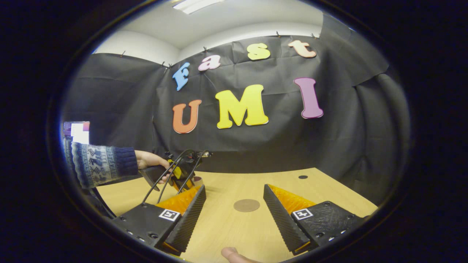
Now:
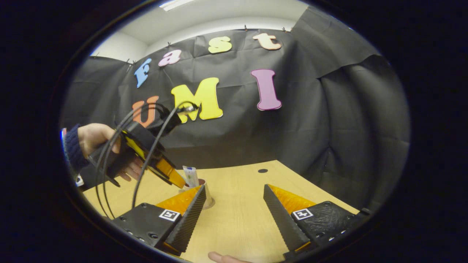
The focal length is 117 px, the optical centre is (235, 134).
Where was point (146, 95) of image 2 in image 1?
[187, 99]
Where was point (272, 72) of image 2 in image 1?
[313, 81]
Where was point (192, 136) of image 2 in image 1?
[237, 140]
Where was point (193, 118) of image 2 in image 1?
[238, 123]
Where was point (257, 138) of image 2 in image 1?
[299, 146]
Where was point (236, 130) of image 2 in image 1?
[281, 137]
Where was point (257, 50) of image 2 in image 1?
[295, 58]
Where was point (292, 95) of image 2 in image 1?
[332, 104]
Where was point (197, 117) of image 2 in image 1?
[243, 122]
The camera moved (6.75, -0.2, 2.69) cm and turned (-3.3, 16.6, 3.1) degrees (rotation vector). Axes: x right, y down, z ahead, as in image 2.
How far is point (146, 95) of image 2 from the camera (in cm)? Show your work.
In image 1: (187, 99)
Lens distortion: too large to triangulate
Estimated depth: about 73.9 cm
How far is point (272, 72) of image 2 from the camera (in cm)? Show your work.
In image 1: (313, 81)
Lens distortion: too large to triangulate
Estimated depth: about 62.8 cm
